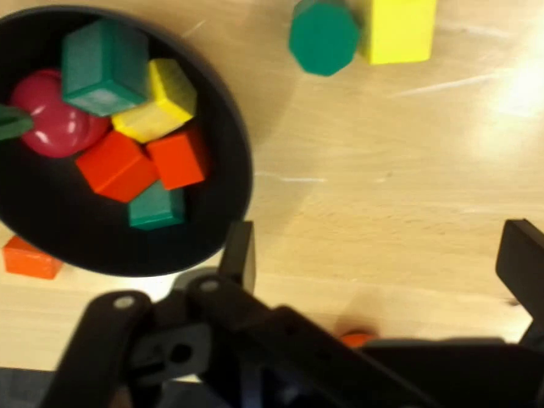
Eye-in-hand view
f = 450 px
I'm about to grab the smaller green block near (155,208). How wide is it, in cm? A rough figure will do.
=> 4 cm
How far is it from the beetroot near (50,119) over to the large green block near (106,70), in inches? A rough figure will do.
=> 2 in
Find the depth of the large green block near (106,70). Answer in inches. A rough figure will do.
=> 9 in
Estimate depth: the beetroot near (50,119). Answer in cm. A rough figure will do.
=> 25 cm
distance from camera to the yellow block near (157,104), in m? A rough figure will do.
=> 0.26 m
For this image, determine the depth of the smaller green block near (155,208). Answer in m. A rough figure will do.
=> 0.31 m
